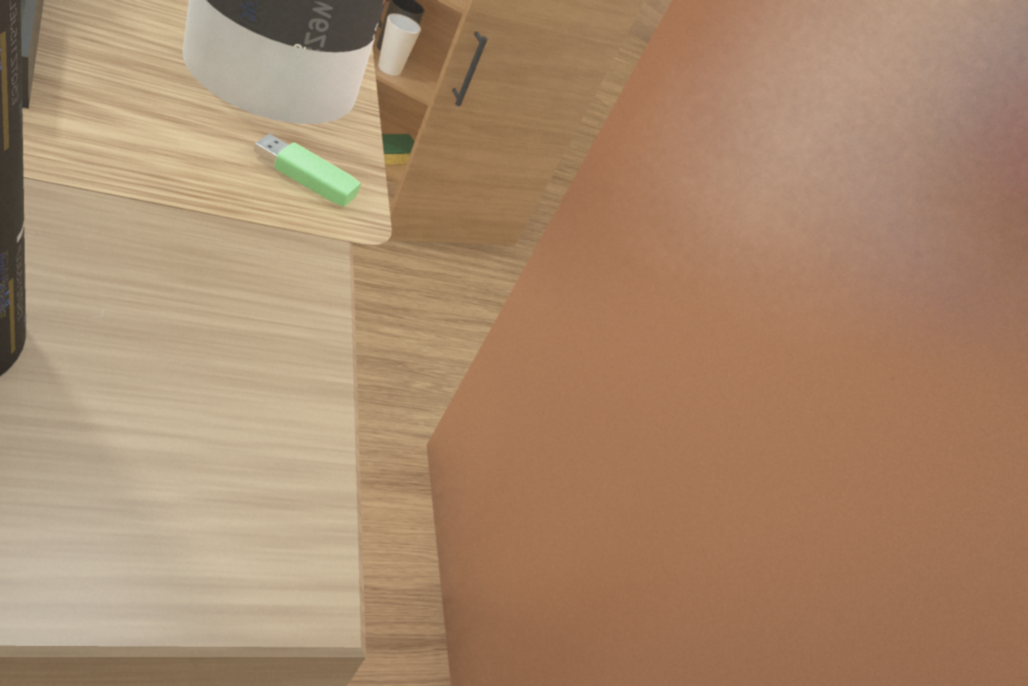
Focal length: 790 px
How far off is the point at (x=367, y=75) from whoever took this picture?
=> 44.9 cm
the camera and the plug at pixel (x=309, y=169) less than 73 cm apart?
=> yes
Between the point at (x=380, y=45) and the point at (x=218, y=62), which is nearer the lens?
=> the point at (x=218, y=62)
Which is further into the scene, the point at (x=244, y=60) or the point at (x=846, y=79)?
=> the point at (x=846, y=79)
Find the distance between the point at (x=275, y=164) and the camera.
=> 35.5 cm
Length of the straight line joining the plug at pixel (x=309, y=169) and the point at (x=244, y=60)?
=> 6.2 cm
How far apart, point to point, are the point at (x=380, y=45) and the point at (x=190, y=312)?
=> 155.0 cm
